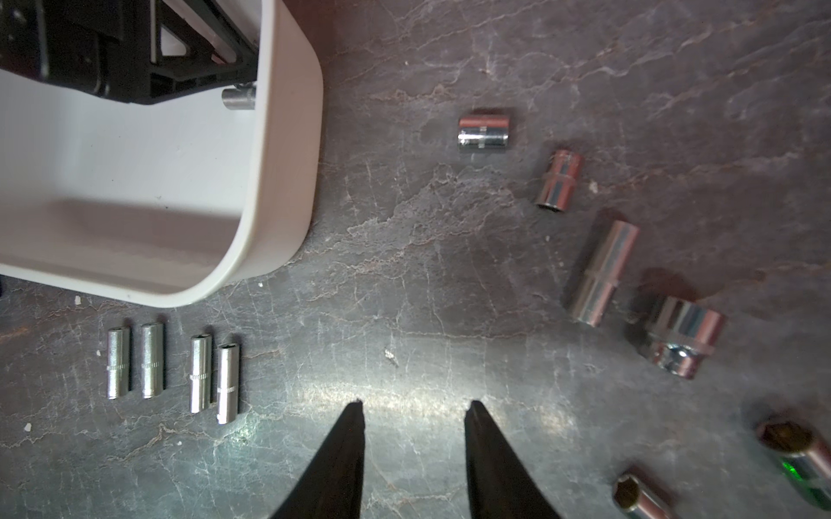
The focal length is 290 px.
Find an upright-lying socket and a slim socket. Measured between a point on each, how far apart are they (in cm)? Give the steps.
Upright-lying socket: pixel (117, 334), depth ≈ 20.9 cm
Slim socket: pixel (200, 341), depth ≈ 19.3 cm
Difference across the image ≈ 7.2 cm
Depth difference = 20.9 − 19.3 = 1.6 cm
Total distance = √(difference across the image² + depth difference²) = √(7.2² + 1.6²) = 7.4 cm
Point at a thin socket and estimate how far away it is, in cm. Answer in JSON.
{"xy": [601, 276], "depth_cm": 13.7}
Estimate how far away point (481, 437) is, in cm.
7.7
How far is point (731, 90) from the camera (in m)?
0.136
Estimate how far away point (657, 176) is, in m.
0.143
